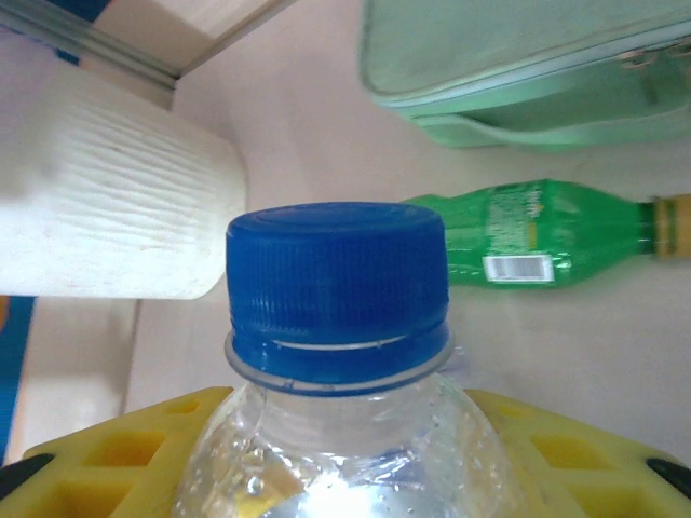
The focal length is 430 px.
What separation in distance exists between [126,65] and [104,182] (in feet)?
1.368

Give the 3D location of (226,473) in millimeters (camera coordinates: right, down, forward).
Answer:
(-21, 38, 75)

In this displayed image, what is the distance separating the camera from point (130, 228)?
0.403 m

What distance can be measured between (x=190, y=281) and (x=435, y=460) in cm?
45.6

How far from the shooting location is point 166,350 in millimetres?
581

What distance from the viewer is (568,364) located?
0.241m

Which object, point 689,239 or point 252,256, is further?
point 689,239

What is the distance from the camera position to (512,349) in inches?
10.41

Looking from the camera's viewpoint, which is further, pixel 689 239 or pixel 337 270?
pixel 689 239

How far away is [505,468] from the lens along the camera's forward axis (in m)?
0.065

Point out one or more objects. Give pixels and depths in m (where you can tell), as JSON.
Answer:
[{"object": "clear bottle", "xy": [337, 291]}, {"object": "green bottle", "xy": [518, 250], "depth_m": 0.214}]

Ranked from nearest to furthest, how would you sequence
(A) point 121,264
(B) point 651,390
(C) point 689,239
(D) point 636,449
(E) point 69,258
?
(D) point 636,449
(C) point 689,239
(B) point 651,390
(E) point 69,258
(A) point 121,264

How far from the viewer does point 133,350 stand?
2.161 feet

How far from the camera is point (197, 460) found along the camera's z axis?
0.066m

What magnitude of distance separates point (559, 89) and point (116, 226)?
373 millimetres

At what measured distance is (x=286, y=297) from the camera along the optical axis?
69mm

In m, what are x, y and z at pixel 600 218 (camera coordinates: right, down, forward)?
(0.125, -0.020, 0.204)

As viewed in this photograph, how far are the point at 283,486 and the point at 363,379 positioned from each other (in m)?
0.024
